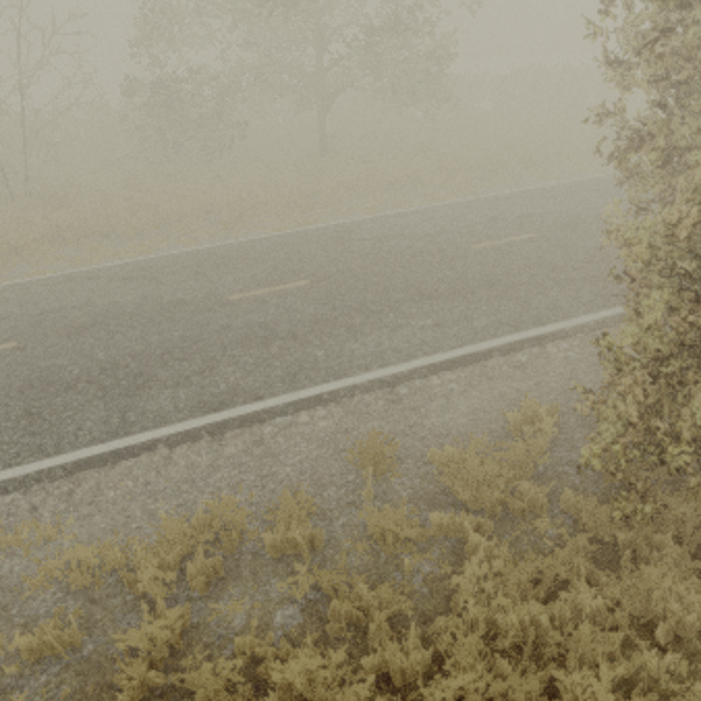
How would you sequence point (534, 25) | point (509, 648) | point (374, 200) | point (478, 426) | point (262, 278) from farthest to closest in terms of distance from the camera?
point (534, 25) → point (374, 200) → point (262, 278) → point (478, 426) → point (509, 648)

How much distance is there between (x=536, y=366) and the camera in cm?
968

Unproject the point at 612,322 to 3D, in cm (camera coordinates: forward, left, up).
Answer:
(1052, -430, 45)

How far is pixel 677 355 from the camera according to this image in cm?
596

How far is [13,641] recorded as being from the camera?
20.4ft

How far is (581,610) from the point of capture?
230 inches

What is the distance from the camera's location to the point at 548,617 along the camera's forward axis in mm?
5780

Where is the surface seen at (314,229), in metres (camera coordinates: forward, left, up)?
(15.86, 0.80, 2.85)

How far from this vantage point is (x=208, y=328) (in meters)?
11.2

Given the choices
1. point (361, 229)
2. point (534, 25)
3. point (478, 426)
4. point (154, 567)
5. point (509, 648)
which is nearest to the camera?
point (509, 648)

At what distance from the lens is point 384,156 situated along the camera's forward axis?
22196 millimetres

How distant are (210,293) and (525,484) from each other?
24.8 feet

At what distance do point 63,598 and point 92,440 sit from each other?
2.50 metres

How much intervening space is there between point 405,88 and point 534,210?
8.87m

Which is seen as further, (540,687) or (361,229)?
(361,229)

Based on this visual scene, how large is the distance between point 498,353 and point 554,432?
2.05m

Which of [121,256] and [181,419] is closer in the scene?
[181,419]

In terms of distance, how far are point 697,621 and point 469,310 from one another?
6334 millimetres

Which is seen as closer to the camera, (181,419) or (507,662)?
(507,662)

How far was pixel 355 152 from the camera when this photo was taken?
2157 centimetres

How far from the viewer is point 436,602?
626 cm

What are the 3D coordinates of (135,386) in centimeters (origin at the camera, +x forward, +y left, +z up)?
(982, 305, -53)
